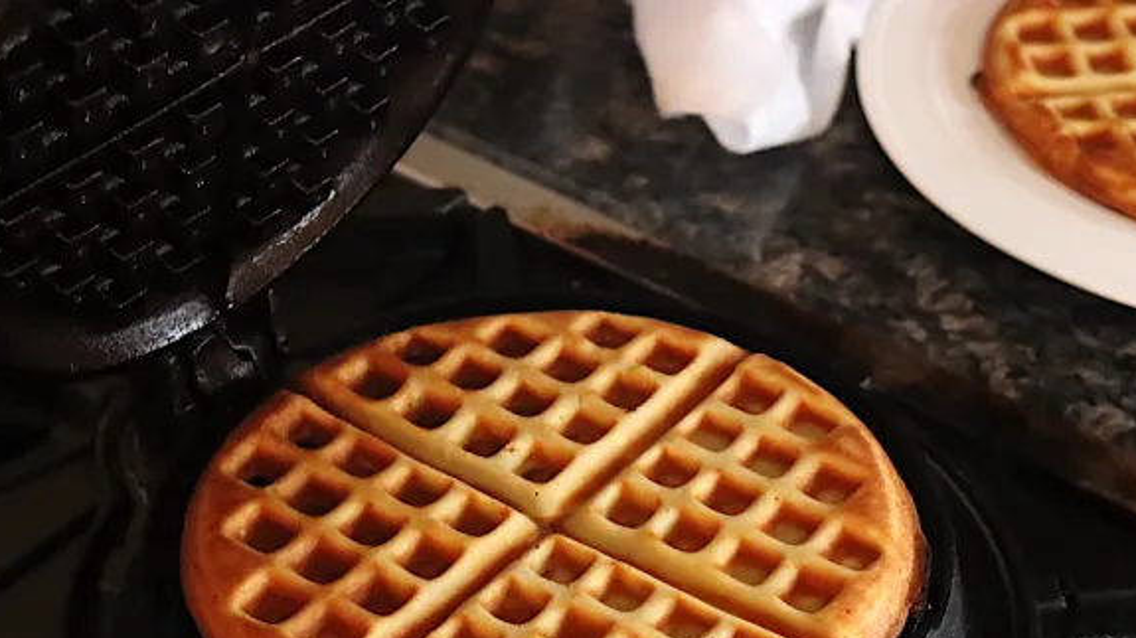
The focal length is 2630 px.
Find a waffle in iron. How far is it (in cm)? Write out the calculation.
Pixel: (558, 567)
Edge pixels: (184, 556), (919, 550)
Size in pixels = √((919 - 184)² + (556 - 550)²) = 735 px
Real size ≈ 18.5 cm
Depth = focal length · real size / size in pixels = 2630 · 18.5 / 735 = 66.2 cm
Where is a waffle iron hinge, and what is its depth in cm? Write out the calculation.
Pixel: (226, 358)
Edge pixels: (168, 398), (277, 322)
Size in pixels = √((277 - 168)² + (398 - 322)²) = 133 px
Real size ≈ 3.5 cm
Depth = focal length · real size / size in pixels = 2630 · 3.5 / 133 = 69.2 cm
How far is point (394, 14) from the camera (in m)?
0.696
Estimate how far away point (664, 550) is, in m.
0.661
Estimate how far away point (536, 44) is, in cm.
94.8
